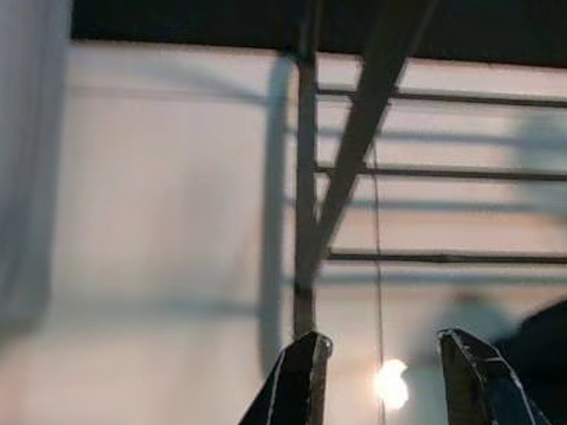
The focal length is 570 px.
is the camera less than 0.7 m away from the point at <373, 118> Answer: Yes.
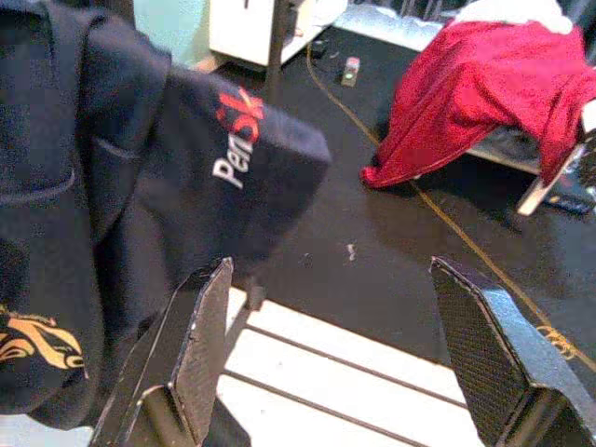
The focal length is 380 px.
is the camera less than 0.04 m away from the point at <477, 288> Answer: No.
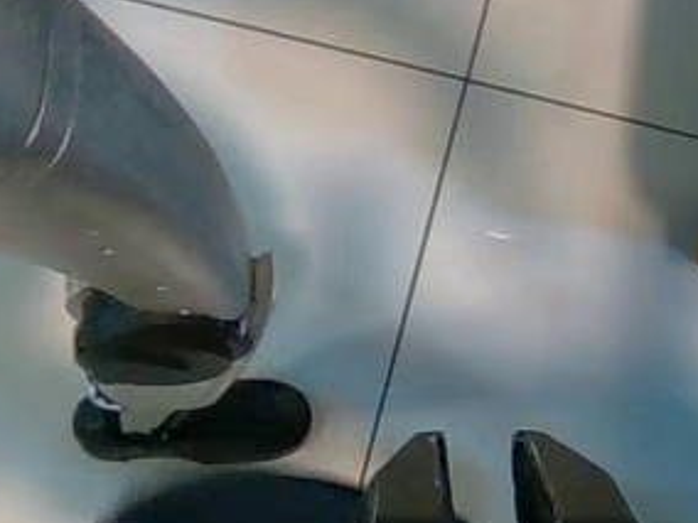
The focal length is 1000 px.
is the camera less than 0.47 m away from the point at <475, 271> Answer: No.
